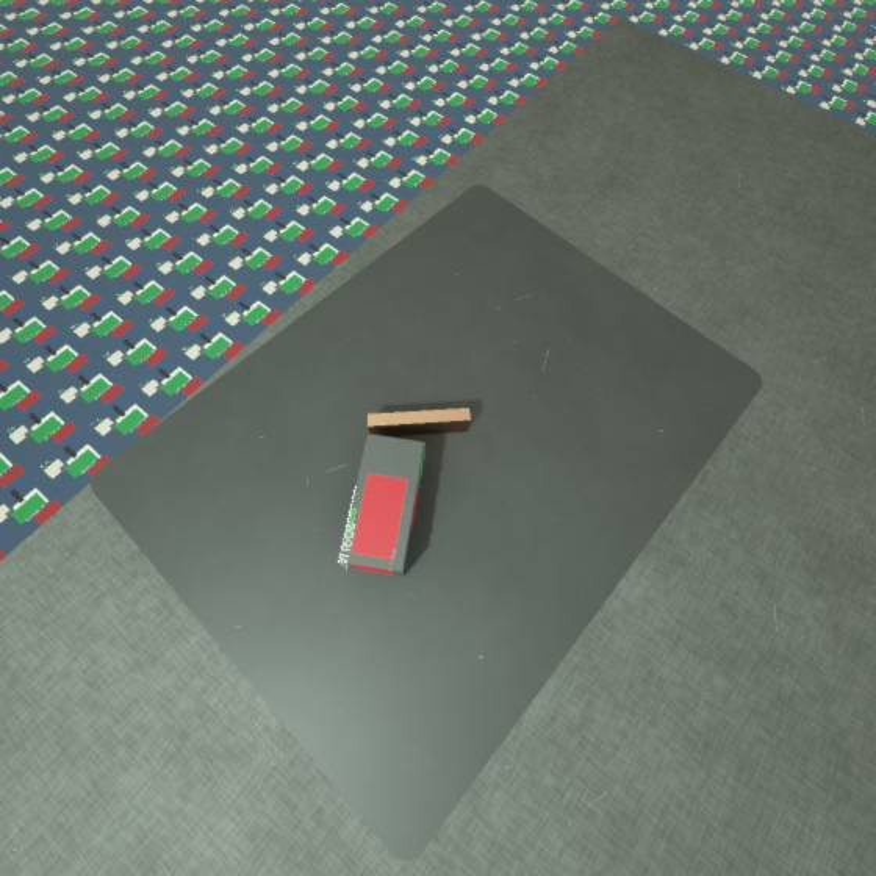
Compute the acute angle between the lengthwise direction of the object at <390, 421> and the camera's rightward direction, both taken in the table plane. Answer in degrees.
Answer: 5
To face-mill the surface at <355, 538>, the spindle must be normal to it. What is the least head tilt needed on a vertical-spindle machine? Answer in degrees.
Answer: 0
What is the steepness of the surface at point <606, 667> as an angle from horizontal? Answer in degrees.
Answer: 0
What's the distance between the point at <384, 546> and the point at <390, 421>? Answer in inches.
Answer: 3
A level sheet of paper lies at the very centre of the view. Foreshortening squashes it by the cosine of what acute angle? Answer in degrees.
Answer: 22
